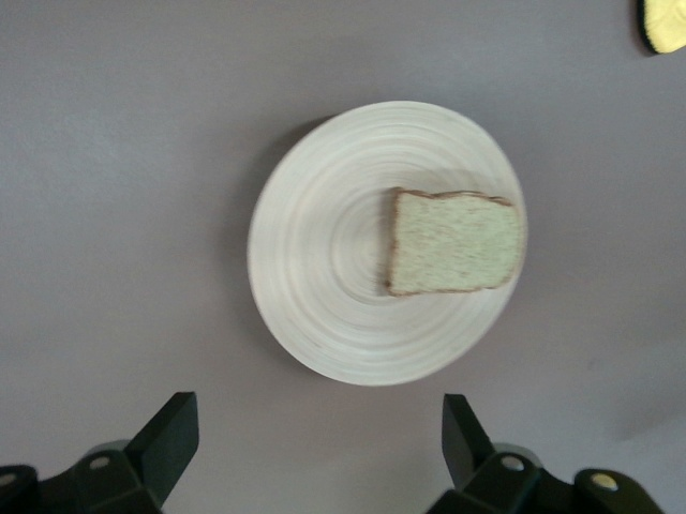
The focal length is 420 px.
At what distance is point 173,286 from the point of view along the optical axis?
0.412 meters

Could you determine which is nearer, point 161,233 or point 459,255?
point 161,233

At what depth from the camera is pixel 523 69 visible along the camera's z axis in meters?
0.460

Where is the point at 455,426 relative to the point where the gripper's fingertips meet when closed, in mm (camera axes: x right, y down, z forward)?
(45, -10, -34)

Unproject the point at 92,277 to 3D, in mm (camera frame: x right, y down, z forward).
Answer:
(-239, 15, 388)

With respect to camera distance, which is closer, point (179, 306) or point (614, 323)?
point (179, 306)

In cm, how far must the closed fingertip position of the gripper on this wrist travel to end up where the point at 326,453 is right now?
39.9

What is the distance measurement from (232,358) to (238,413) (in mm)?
71

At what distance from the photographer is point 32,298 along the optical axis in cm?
37.8

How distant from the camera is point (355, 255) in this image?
0.447m

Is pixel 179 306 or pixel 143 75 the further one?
pixel 179 306

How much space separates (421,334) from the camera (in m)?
0.482

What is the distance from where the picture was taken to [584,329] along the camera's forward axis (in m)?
0.593

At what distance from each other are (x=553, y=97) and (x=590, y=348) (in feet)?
1.190

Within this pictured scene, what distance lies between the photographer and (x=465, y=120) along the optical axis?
1.366 feet

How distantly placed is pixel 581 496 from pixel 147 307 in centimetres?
40.4

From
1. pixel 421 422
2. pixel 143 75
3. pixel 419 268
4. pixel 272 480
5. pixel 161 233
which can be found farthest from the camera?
pixel 421 422

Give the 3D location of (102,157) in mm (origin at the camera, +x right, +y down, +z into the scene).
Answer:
(-216, -92, 364)

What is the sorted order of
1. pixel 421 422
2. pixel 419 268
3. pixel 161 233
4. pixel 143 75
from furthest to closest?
pixel 421 422, pixel 419 268, pixel 161 233, pixel 143 75

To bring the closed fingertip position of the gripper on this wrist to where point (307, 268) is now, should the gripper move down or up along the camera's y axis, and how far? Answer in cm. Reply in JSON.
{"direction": "up", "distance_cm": 5.6}

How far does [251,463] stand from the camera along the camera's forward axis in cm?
49.2

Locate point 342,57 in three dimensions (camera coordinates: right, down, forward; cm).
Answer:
(-0.4, -19.9, 40.2)

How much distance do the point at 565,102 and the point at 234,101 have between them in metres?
0.378

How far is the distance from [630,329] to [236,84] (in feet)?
2.099

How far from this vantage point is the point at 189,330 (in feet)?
1.409

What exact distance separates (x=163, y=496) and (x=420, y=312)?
1.259 ft

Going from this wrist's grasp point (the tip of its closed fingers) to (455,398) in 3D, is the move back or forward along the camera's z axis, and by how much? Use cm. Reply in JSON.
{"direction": "back", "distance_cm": 2.2}
